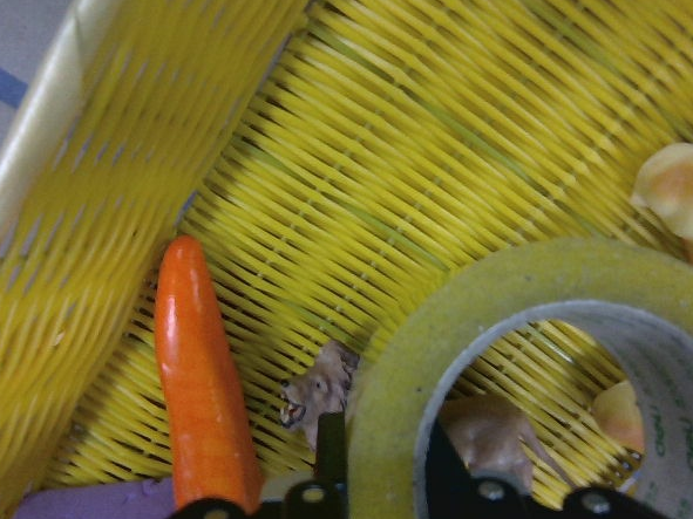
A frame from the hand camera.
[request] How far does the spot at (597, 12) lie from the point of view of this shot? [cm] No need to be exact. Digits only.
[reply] 17
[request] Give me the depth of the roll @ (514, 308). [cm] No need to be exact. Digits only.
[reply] 13
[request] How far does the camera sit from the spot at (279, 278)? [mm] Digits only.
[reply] 194
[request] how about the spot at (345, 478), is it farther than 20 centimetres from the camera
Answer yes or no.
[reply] No
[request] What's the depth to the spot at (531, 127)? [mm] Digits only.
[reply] 181
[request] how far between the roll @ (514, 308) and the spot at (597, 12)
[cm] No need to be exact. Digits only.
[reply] 11
